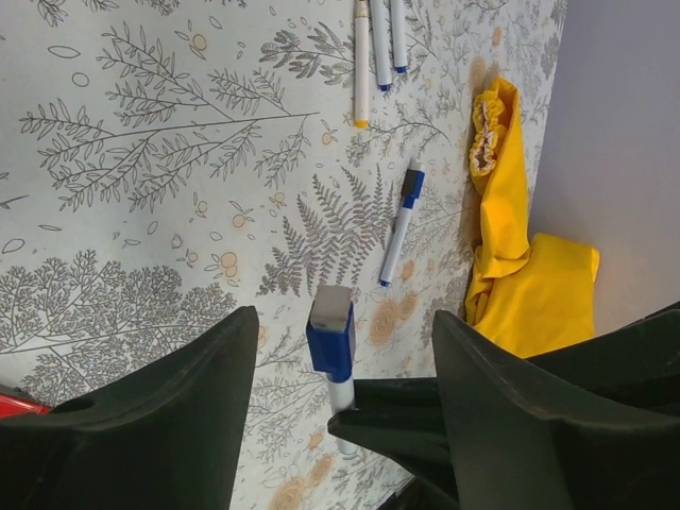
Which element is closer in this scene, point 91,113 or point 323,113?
point 91,113

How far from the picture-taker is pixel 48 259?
200 millimetres

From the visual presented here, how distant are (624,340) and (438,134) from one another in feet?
1.03

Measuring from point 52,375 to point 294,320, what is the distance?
0.15 meters

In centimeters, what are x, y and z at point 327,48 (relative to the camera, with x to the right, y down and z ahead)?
(-0.8, -13.4, 29.6)

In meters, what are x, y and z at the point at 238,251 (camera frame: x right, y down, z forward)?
(-0.061, -0.002, 0.279)

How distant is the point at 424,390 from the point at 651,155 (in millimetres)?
631

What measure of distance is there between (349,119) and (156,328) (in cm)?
19.0

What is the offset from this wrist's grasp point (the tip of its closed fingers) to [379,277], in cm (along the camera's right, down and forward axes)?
(3.3, 0.0, 25.4)

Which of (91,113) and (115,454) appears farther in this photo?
(91,113)

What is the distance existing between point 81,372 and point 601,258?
69.4 centimetres

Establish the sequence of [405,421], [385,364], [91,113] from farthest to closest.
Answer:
1. [385,364]
2. [91,113]
3. [405,421]

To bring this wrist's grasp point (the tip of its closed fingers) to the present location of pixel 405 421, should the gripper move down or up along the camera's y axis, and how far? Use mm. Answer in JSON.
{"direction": "down", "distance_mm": 38}

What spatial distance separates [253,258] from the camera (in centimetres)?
28.9

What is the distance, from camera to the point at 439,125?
425 millimetres

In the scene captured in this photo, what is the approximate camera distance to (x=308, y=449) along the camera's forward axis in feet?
1.25

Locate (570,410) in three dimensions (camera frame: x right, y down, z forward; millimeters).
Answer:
(35, 24, 67)

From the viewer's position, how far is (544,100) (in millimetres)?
624

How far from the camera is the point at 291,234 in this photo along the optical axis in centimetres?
30.9

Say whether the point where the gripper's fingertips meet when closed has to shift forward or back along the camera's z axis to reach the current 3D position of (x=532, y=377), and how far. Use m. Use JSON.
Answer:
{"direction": "back", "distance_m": 0.062}

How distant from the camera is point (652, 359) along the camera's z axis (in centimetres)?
13.3

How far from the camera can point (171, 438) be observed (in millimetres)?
76

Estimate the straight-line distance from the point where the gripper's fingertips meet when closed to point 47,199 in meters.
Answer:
0.14

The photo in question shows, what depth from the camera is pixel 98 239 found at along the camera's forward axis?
0.704 feet

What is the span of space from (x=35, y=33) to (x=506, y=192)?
1.445ft

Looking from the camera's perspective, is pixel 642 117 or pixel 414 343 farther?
pixel 642 117

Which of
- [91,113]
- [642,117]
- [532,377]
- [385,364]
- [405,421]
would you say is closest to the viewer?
[532,377]
